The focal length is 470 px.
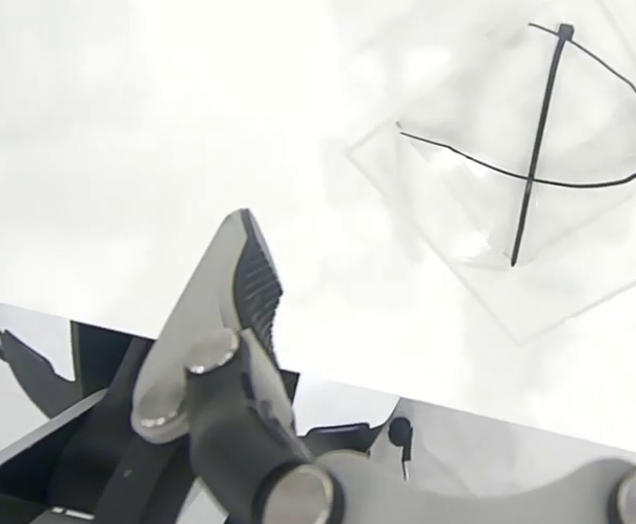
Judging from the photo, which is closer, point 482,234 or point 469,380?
point 482,234

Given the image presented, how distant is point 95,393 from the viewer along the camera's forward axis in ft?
2.776

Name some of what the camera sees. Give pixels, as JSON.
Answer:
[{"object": "shallow clear tray", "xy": [607, 280]}]

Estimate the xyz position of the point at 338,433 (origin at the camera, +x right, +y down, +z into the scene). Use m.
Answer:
(0.046, 0.260, 0.806)

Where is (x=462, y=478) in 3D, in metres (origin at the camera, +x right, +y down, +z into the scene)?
(0.413, 0.603, 1.360)

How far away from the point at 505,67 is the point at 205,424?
135mm

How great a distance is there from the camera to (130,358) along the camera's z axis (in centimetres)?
79.4

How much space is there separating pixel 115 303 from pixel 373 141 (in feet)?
0.503

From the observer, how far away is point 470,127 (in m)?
0.163

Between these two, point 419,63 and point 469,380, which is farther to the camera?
point 469,380

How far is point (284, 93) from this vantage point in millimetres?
181

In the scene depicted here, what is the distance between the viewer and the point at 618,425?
0.220m

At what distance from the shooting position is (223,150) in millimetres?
203

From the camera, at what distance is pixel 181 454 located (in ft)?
0.304

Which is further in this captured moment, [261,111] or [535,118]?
[261,111]

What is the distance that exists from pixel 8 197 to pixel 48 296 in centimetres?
5.1

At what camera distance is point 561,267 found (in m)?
0.182

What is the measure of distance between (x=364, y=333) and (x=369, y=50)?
0.434 feet
